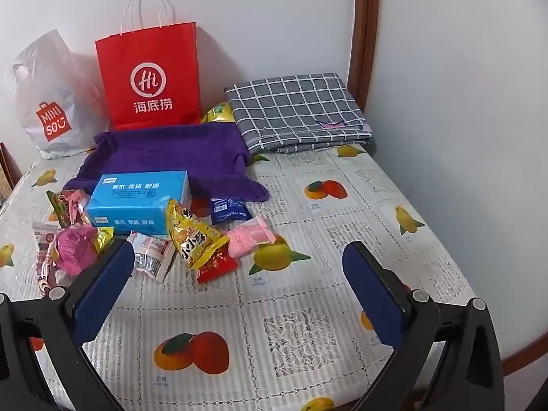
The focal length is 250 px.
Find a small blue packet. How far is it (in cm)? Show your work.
Pixel: (226, 210)
Edge pixels: (210, 212), (246, 207)
Size in the image = sqrt((246 - 210)^2 + (212 - 207)^2) = 36 px
Physical size ≈ 5.6 cm
Depth = focal length * physical size / size in the image = 250 * 5.6 / 36 = 38.9 cm
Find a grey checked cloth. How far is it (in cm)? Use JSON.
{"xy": [285, 115], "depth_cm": 58.8}
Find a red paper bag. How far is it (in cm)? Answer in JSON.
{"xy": [148, 68], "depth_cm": 48.9}
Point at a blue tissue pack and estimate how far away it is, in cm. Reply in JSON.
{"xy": [124, 201], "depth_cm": 32.9}
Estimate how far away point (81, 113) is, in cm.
49.7
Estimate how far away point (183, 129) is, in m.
0.571
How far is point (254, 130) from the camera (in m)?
0.529
